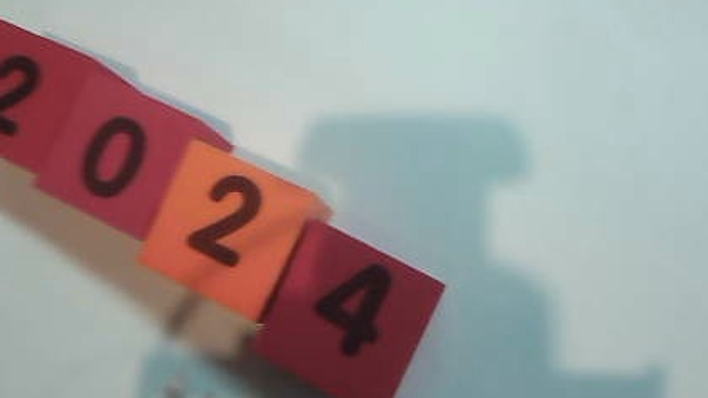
A speaker who always confuses left and right asks for 'the right one' of the red block at [351, 309] and the orange block at [228, 225] in this picture. Which do they actually want, the red block at [351, 309] or the orange block at [228, 225]?
The orange block
Does a tool sliding straight from the orange block at [228, 225] to the red block at [351, 309] move toward the image's right edge?
Yes
